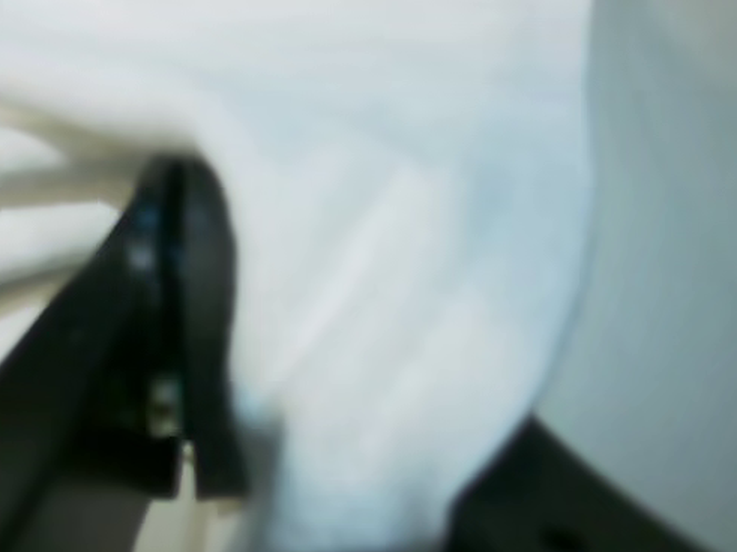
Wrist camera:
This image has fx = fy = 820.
- the surface at (667, 237) observed depth: 6.5 inches
- the surface at (710, 516) depth estimate: 6.1 inches
- the surface at (21, 480) distance to camera: 2.6 inches
- distance from camera to the surface at (677, 239): 6.5 inches
- distance from the surface at (653, 108) to the surface at (677, 239): 1.1 inches
- depth of the surface at (326, 462): 3.4 inches
